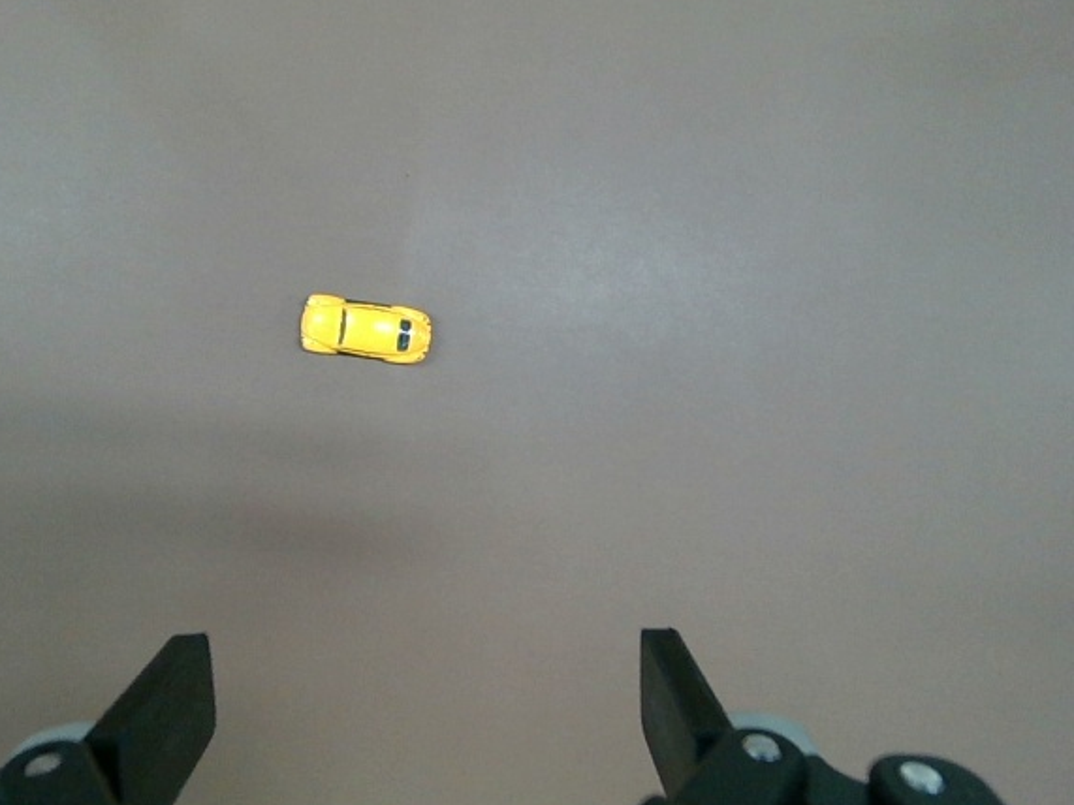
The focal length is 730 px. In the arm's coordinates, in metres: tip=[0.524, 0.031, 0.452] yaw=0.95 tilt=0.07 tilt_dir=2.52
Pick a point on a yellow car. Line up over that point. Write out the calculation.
Yellow car: at (341, 326)
Where the gripper would land: (459, 424)
Gap right in the image ≈ -0.092 m
Gap up in the image ≈ 0.083 m
Image right, in the arm's axes = (cos(yaw), sin(yaw)) = (cos(0.95), sin(0.95)) = (0.582, 0.813)
Image up, in the arm's axes = (-sin(yaw), cos(yaw)) = (-0.813, 0.582)
Move = gap right × image right + gap up × image up = -0.092 × (0.582, 0.813) + 0.083 × (-0.813, 0.582) = (-0.121, -0.026) m
New position = tip + move = (0.524, 0.031) + (-0.121, -0.026) = (0.403, 0.005) m
Length of the move = √((-0.121)² + (-0.026)²) = 0.124 m
Lined up to begin with (within 0.02 m)? 0.124 ≥ 0.02, so no
